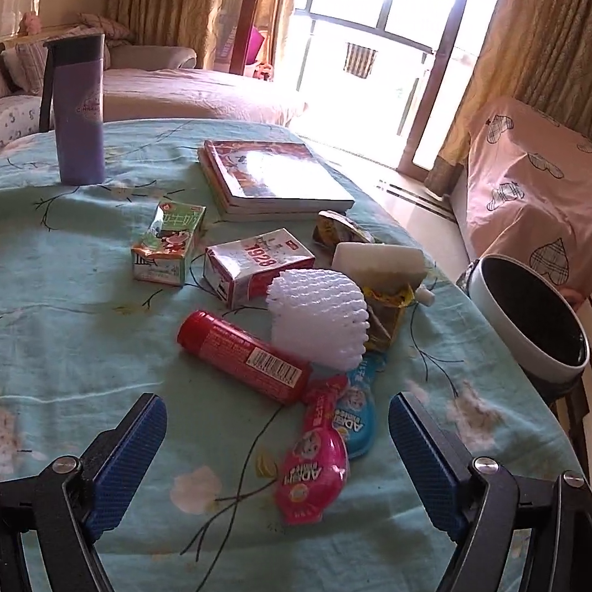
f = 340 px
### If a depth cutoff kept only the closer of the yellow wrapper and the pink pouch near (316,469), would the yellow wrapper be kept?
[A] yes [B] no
B

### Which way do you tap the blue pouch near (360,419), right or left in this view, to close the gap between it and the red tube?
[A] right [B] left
B

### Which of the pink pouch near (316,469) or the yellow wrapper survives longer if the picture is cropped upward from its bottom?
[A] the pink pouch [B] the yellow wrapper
B

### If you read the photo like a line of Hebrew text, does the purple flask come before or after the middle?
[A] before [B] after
B

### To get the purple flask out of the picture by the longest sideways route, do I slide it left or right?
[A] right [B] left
A

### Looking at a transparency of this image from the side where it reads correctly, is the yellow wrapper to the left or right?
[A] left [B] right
B

